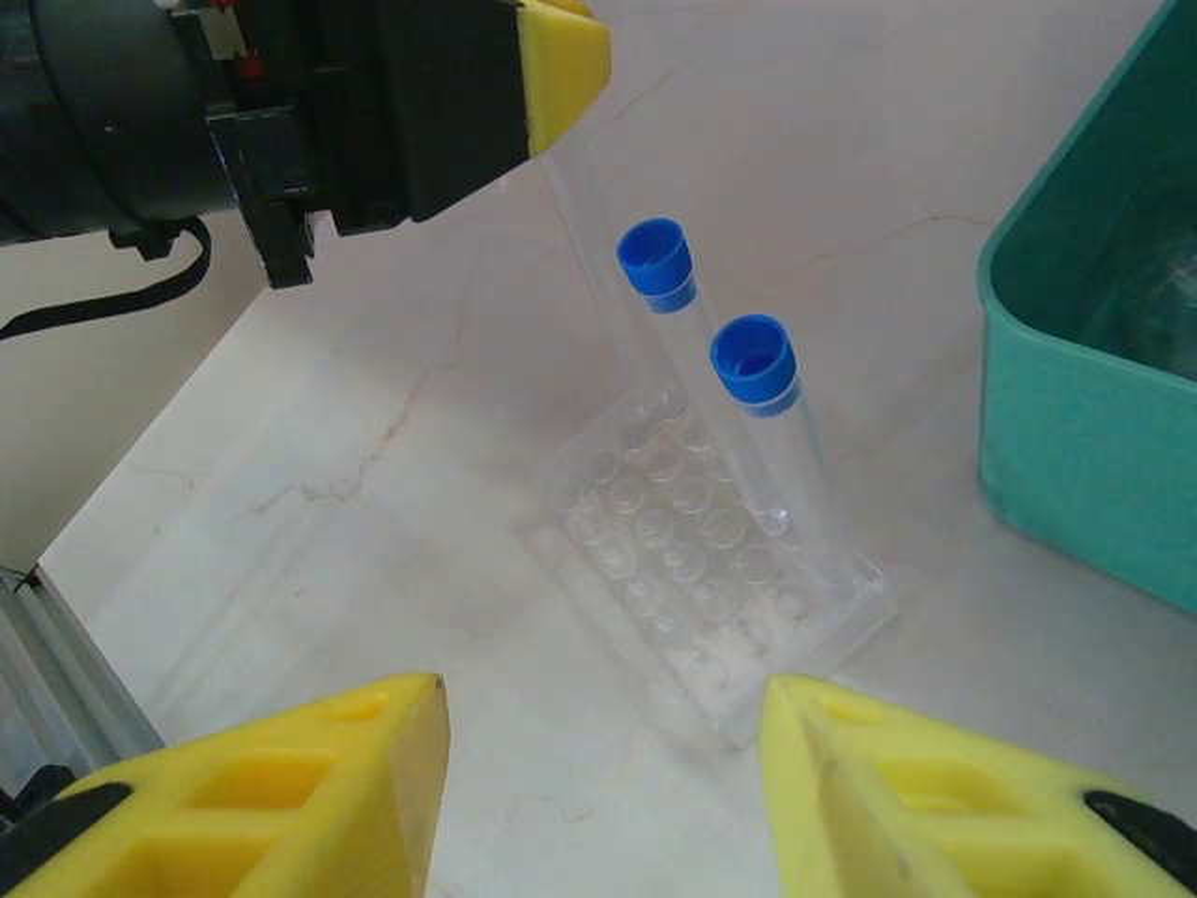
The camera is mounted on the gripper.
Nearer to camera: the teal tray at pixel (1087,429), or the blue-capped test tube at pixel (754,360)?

The blue-capped test tube.

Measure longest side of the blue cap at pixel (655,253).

22 millimetres.

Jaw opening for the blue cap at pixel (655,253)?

15 millimetres.

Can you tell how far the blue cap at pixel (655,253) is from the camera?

173 millimetres.

